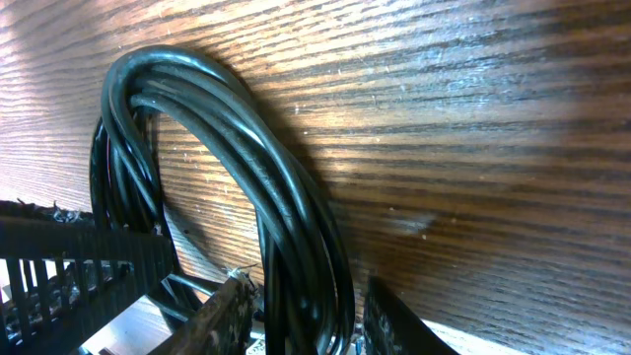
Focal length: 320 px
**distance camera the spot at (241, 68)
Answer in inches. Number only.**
3.5

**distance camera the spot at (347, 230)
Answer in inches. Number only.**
3.6

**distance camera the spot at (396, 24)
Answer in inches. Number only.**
2.5

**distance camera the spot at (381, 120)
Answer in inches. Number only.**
2.9

